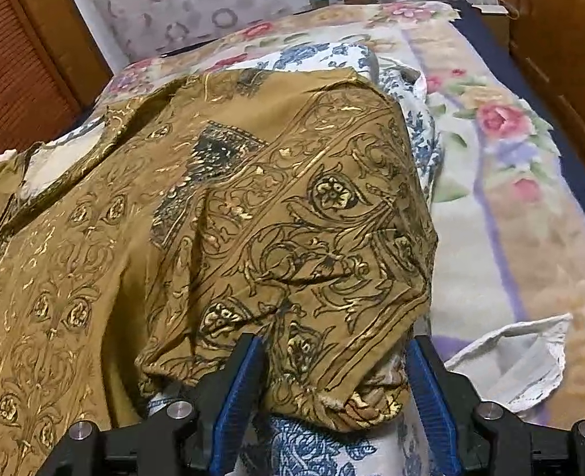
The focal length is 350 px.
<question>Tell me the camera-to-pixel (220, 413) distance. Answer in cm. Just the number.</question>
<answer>7.7</answer>
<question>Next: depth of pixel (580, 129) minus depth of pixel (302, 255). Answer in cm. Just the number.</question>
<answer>80.9</answer>
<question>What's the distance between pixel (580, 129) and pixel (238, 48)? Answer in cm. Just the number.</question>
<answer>127.1</answer>
